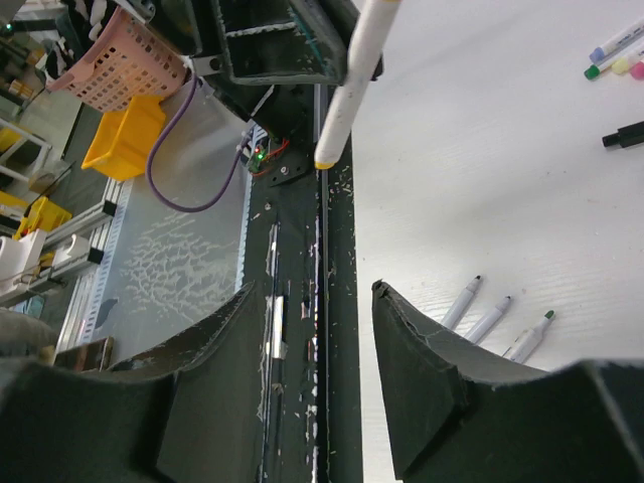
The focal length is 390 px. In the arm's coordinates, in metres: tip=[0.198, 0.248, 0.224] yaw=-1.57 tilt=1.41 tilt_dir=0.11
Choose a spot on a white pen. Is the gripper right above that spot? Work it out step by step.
White pen: pixel (453, 317)
Spot straight below the gripper: (467, 369)
Offset right in the image ≈ -0.003 m
Offset up in the image ≈ 0.042 m
Image right, in the arm's axes = (cos(yaw), sin(yaw)) = (cos(-1.57), sin(-1.57)) = (0.001, -1.000)
Image up, in the arm's axes = (-sin(yaw), cos(yaw)) = (1.000, 0.001)
Move = offset right × image right + offset up × image up = -0.003 × (0.001, -1.000) + 0.042 × (1.000, 0.001) = (0.042, 0.003) m
Goal = tip + move = (0.198, 0.248) + (0.042, 0.003) = (0.240, 0.251) m
Distance to move = √(0.042² + 0.003²) = 0.042 m
Lined up (within 0.02 m)? 0.042 ≥ 0.02, so no
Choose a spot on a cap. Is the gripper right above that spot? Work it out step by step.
Cap: pixel (591, 72)
Spot straight below the gripper: (467, 369)
Offset right in the image ≈ 0.149 m
Offset up in the image ≈ 0.234 m
Image right, in the arm's axes = (cos(yaw), sin(yaw)) = (cos(-1.57), sin(-1.57)) = (0.001, -1.000)
Image up, in the arm's axes = (-sin(yaw), cos(yaw)) = (1.000, 0.001)
Move = offset right × image right + offset up × image up = 0.149 × (0.001, -1.000) + 0.234 × (1.000, 0.001) = (0.234, -0.149) m
Goal = tip + move = (0.198, 0.248) + (0.234, -0.149) = (0.432, 0.099) m
Distance to move = √(0.234² + (-0.149)²) = 0.277 m
Lined up (within 0.02 m)? 0.277 ≥ 0.02, so no
